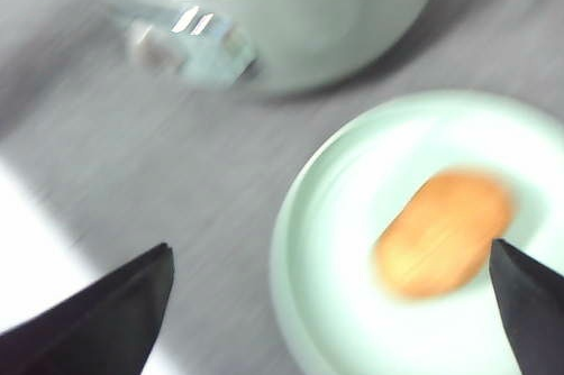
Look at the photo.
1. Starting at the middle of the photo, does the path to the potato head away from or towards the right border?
towards
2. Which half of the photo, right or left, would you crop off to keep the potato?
left
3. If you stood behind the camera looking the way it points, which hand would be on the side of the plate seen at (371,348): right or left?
right
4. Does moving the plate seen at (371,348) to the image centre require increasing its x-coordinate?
no
